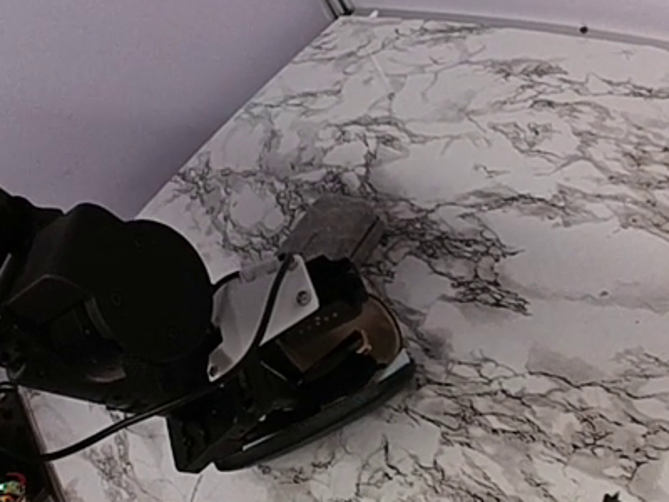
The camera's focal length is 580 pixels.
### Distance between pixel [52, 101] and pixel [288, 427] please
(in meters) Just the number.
0.560

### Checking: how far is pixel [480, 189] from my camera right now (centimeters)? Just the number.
48.6

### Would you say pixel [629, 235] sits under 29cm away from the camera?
No.

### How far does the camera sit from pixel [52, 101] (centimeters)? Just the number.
68.6

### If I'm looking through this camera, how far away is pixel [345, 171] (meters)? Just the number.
0.596

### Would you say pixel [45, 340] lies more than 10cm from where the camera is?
Yes.

